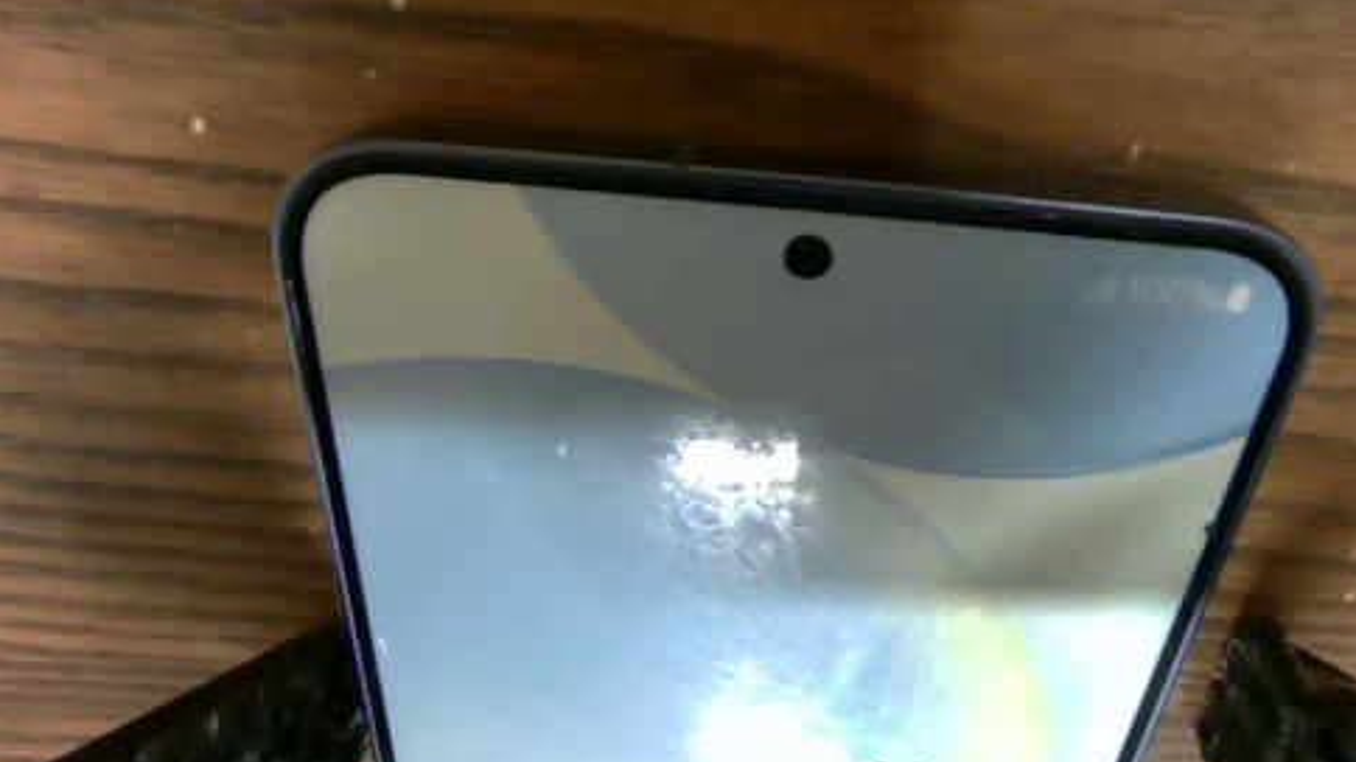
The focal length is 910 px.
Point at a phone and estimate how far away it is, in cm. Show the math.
Position in the image: (802, 553)
Endpoints: (323, 501), (1248, 501)
Apparent size = 1248 - 323 = 925 px
Physical size ≈ 8.2 cm
Distance from the camera = focal length · physical size / apparent size = 910 · 8.2 / 925 = 8.1 cm
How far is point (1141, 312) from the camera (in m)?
0.072
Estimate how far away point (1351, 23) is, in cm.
6.5
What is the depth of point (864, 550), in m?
0.083
